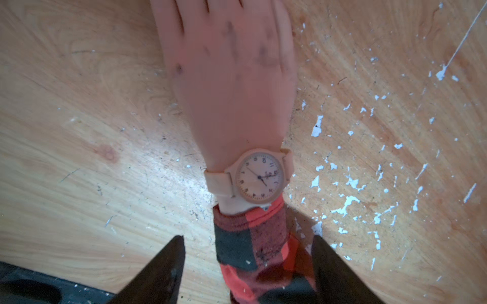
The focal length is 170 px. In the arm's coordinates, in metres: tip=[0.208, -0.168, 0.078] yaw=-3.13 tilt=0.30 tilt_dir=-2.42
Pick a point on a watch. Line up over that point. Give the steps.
Watch: pixel (256, 178)
Spot straight below the gripper: (240, 222)
Offset right in the picture ≈ 0.008 m
Offset up in the picture ≈ 0.030 m
Picture right, in the arm's axes = (cos(yaw), sin(yaw)) = (cos(-3.13), sin(-3.13)) = (-1.000, -0.012)
Picture up, in the arm's axes = (-sin(yaw), cos(yaw)) = (0.012, -1.000)
Move = offset right * picture right + offset up * picture up = 0.008 * (-1.000, -0.012) + 0.030 * (0.012, -1.000) = (-0.008, -0.030) m
New position = tip + move = (0.208, -0.168) + (-0.008, -0.030) = (0.200, -0.198) m
Distance to move = sqrt((-0.008)^2 + (-0.030)^2) = 0.031 m
Lined up already (within 0.02 m)? 0.031 >= 0.02, so no
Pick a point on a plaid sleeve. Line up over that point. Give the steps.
Plaid sleeve: pixel (266, 264)
Spot straight below the gripper: (240, 222)
Offset right in the picture ≈ 0.017 m
Offset up in the picture ≈ -0.033 m
Picture right, in the arm's axes = (cos(yaw), sin(yaw)) = (cos(-3.13), sin(-3.13)) = (-1.000, -0.012)
Picture up, in the arm's axes = (-sin(yaw), cos(yaw)) = (0.012, -1.000)
Move = offset right * picture right + offset up * picture up = 0.017 * (-1.000, -0.012) + (-0.033) * (0.012, -1.000) = (-0.017, 0.033) m
New position = tip + move = (0.208, -0.168) + (-0.017, 0.033) = (0.191, -0.135) m
Distance to move = sqrt((-0.017)^2 + 0.033^2) = 0.037 m
Lined up already (within 0.02 m)? 0.037 >= 0.02, so no
